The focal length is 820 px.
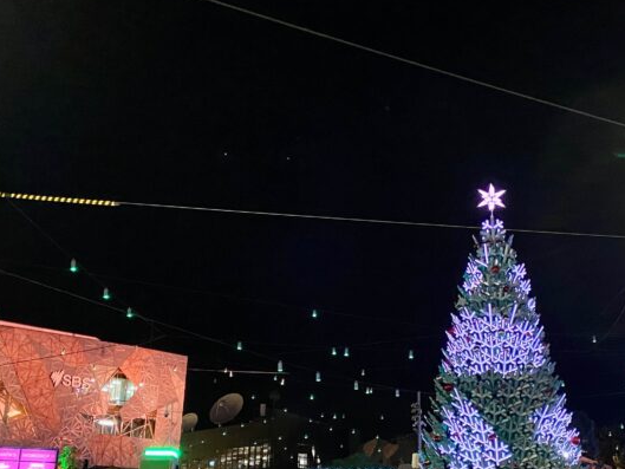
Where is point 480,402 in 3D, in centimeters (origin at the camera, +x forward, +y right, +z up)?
(2946, 620, -620)

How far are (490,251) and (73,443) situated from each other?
4126 cm

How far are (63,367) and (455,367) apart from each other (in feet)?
130

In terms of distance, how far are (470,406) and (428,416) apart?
12.3 ft

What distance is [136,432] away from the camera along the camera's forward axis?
65.1 meters

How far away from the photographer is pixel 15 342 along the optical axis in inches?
2347

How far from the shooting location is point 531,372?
2940cm

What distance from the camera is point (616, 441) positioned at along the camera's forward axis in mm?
60343

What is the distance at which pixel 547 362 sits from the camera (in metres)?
29.9

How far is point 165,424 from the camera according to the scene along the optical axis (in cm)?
6674

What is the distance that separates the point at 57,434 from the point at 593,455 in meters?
41.1

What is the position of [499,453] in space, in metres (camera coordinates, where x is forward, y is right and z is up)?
(28.75, 6.77, -7.93)

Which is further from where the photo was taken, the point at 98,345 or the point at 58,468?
the point at 98,345

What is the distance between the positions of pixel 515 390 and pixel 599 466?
3359 cm

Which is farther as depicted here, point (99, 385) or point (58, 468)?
point (99, 385)

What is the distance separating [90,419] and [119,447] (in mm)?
3415

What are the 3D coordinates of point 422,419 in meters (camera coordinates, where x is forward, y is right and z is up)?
(33.36, 4.58, -7.73)

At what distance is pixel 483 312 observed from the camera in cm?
3058

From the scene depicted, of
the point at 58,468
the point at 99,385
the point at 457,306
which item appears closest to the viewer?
the point at 457,306

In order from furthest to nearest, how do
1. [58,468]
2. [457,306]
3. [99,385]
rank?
[99,385] > [58,468] > [457,306]

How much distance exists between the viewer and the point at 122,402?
188 ft

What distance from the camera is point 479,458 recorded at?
28.9m
